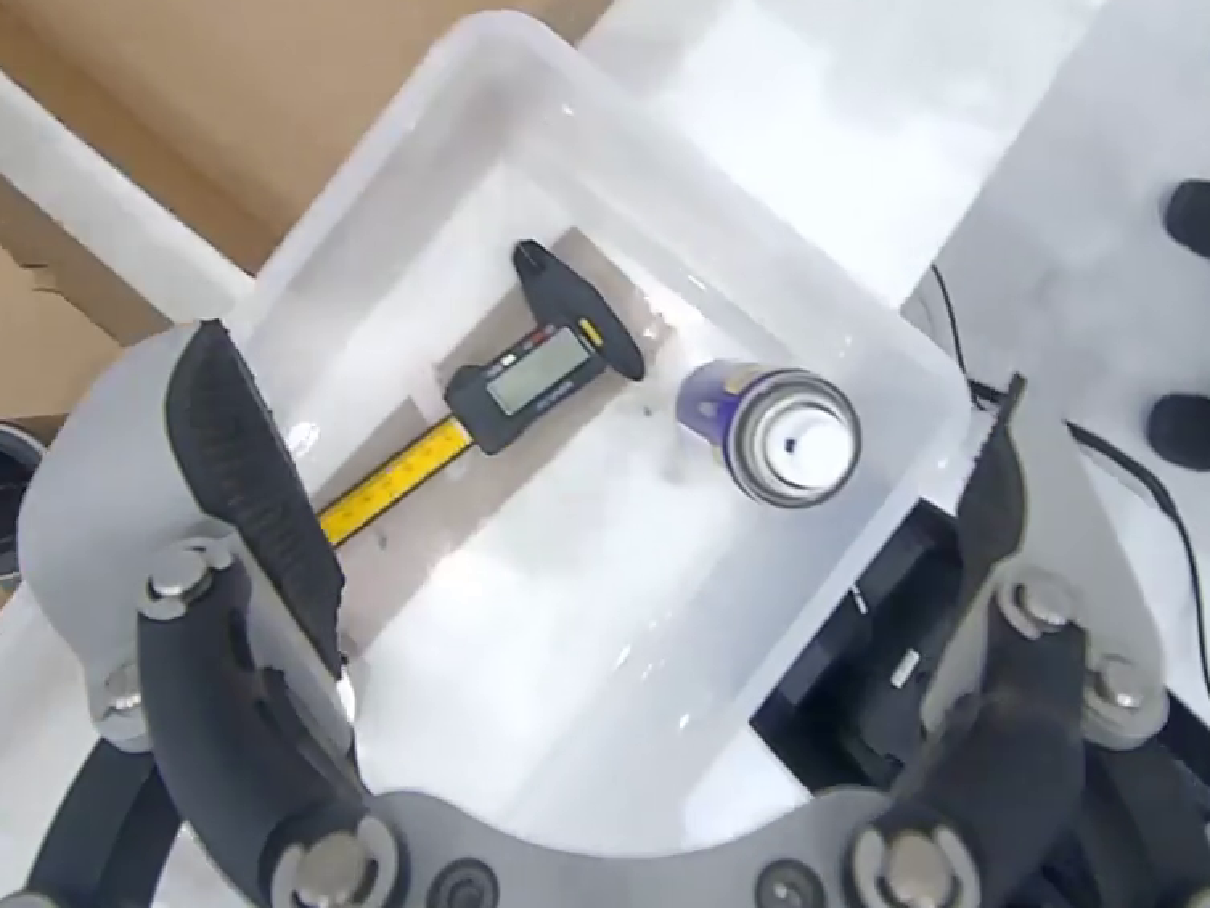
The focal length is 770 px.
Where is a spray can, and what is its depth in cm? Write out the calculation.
Pixel: (789, 439)
Endpoints: (725, 467), (822, 377)
Span in the image = √((822 - 725)² + (467 - 377)²) = 132 px
Physical span ≈ 4.0 cm
Distance = focal length · physical span / span in the image = 770 · 4.0 / 132 = 23.3 cm
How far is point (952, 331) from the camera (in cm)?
109.4
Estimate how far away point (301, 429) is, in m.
0.311
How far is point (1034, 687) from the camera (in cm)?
7.9
